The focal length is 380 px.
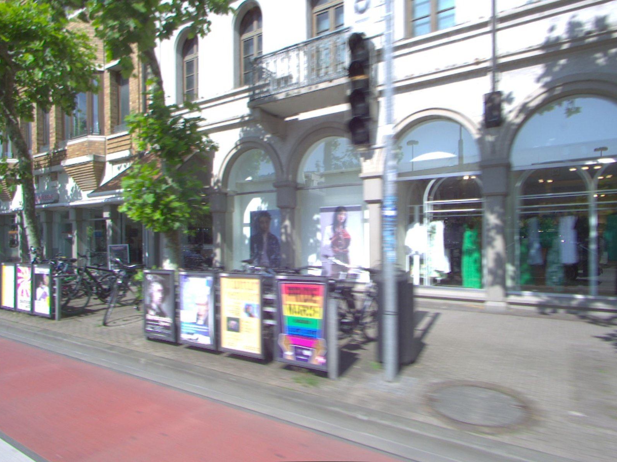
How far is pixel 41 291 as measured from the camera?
735 cm

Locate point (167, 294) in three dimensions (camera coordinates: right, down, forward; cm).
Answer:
(-189, 82, 515)

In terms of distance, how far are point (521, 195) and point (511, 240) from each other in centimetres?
98

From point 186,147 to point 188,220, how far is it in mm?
1380

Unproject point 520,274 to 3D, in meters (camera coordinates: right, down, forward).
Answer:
(4.43, 0.87, 7.72)

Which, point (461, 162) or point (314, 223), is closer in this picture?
point (461, 162)

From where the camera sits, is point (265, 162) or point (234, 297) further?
point (265, 162)

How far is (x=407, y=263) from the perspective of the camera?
9730 millimetres

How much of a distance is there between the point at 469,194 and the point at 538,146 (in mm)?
7692

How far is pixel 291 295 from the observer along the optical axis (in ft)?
13.4

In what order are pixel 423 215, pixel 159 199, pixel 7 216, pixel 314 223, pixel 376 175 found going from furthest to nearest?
pixel 7 216 → pixel 314 223 → pixel 423 215 → pixel 376 175 → pixel 159 199

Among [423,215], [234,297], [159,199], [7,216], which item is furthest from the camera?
[7,216]

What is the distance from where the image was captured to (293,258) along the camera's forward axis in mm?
9827

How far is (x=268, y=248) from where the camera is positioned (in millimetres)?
11068

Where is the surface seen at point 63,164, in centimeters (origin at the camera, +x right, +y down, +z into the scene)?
(-956, -251, 1526)

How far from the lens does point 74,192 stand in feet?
51.7

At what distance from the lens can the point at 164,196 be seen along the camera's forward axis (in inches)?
283

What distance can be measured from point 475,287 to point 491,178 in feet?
8.01

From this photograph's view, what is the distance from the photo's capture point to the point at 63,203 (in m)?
15.7

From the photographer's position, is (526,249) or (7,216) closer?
(526,249)

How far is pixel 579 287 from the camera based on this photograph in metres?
8.98

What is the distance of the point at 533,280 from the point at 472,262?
1231 mm

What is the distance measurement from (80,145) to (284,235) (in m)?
9.84
